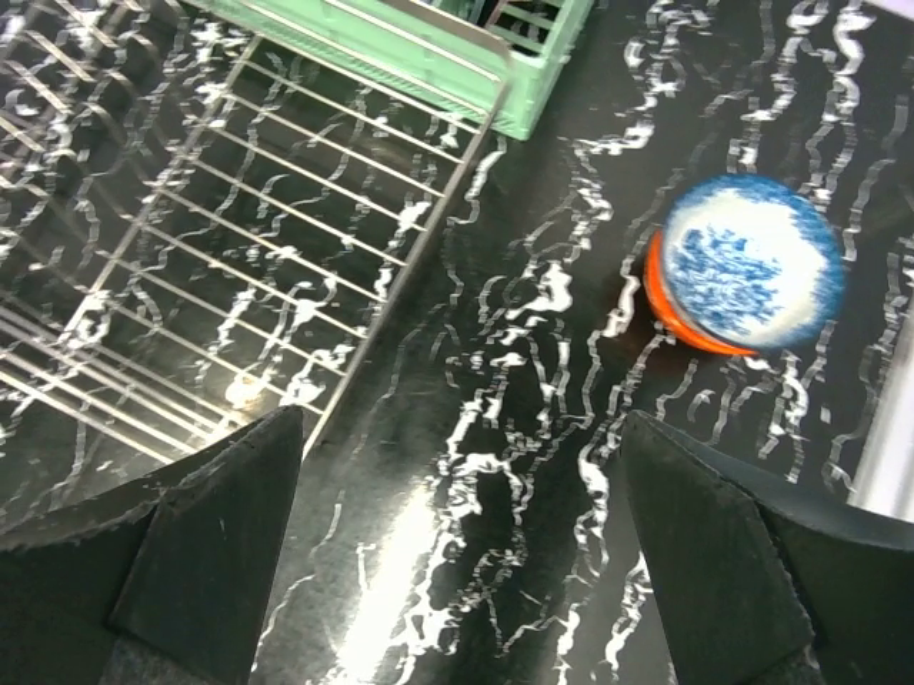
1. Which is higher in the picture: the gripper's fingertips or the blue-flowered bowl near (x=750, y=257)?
the blue-flowered bowl near (x=750, y=257)
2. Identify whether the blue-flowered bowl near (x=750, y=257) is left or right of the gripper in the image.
right
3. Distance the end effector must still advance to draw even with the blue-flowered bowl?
19.5 cm
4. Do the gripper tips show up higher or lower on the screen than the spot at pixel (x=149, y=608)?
higher
